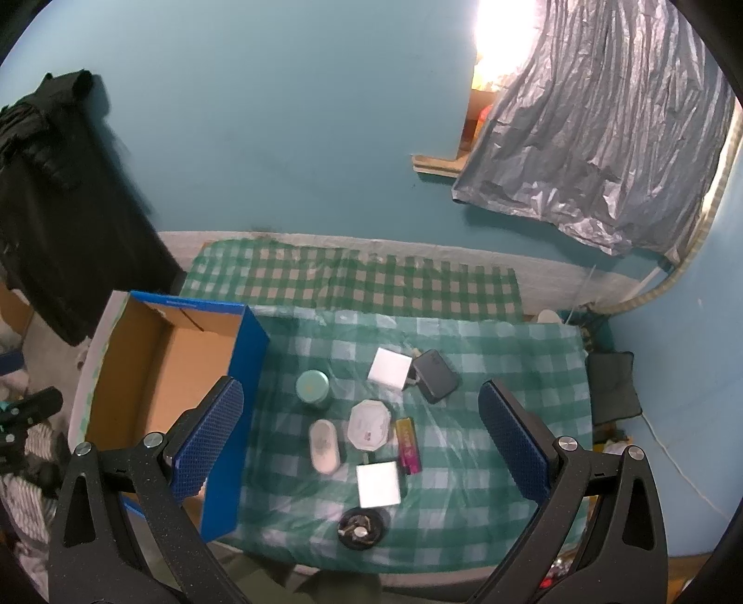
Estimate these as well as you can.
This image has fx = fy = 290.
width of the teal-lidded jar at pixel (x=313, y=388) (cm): 5
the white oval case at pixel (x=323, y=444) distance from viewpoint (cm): 33
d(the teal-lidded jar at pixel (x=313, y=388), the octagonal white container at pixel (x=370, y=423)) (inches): 3
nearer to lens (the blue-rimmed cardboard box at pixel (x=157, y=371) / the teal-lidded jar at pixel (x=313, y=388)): teal-lidded jar
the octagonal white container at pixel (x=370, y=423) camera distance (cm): 35
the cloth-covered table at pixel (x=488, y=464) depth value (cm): 32
